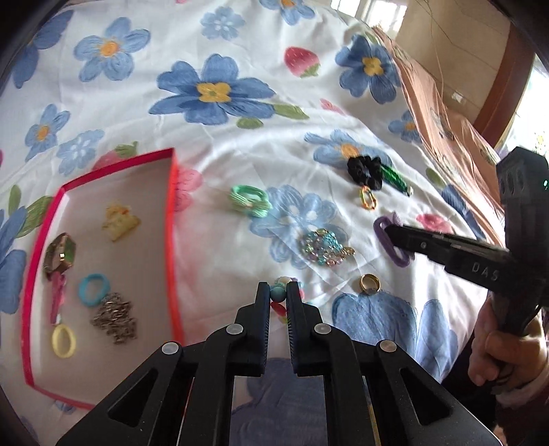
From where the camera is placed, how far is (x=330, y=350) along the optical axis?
0.067 meters

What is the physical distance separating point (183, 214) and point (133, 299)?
105 mm

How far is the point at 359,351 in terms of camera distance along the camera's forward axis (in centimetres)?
6.8

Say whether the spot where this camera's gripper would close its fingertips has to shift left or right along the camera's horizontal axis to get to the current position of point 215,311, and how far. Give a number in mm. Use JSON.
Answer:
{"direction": "left", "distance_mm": 51}

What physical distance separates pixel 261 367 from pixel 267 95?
511mm

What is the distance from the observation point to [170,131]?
0.944ft

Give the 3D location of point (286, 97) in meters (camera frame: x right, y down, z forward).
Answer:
(0.019, -0.330, 0.432)

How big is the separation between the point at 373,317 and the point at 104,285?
0.843 feet

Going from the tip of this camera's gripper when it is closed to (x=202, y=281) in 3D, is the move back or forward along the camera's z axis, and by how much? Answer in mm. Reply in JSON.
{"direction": "forward", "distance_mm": 42}

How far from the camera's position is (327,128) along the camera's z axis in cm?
39.8

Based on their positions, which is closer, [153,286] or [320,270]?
[153,286]

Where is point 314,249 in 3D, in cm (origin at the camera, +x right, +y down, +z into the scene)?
(3.7, 1.5, 21.6)

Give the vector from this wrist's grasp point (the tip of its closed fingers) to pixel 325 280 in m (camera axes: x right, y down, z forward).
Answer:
(0.044, 0.008, 0.063)

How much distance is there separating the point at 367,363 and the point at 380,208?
0.257 metres

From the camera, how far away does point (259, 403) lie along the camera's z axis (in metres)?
0.113

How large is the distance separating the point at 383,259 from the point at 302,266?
0.098m

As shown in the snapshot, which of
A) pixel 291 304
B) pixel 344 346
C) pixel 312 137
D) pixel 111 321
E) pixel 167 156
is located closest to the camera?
pixel 344 346

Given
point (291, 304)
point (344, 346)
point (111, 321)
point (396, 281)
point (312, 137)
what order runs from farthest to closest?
1. point (312, 137)
2. point (396, 281)
3. point (111, 321)
4. point (291, 304)
5. point (344, 346)

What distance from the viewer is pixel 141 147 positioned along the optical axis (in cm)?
25.9

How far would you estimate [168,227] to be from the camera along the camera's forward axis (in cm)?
16.6

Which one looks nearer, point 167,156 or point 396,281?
point 396,281

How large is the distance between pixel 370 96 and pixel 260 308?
2.333ft

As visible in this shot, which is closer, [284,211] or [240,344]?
[240,344]

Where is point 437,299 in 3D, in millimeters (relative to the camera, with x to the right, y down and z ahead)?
(192, 78, 195)

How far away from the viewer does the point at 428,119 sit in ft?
2.006

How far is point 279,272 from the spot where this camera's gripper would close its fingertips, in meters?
0.062

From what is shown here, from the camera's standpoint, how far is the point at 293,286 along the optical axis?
11.3 centimetres
